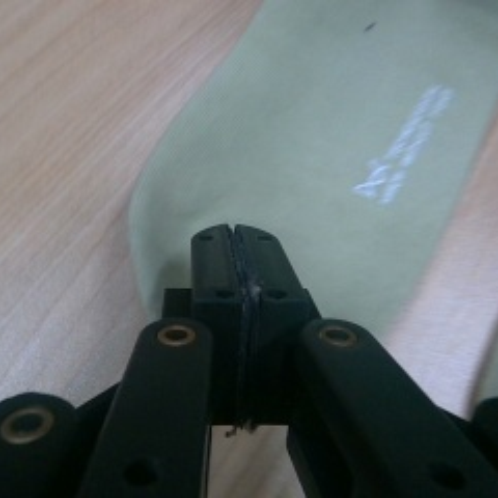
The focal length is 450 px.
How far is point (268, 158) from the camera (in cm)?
13.2
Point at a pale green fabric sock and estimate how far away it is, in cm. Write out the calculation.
Location: (318, 148)
Endpoints: (220, 69), (450, 209)
Apparent size = √((450 − 220)² + (209 − 69)²) = 269 px
Actual size ≈ 8.0 cm
Distance from the camera = focal length × actual size ÷ apparent size = 450 × 8.0 ÷ 269 = 13.4 cm
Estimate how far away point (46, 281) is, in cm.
12.4
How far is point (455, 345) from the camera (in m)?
0.112
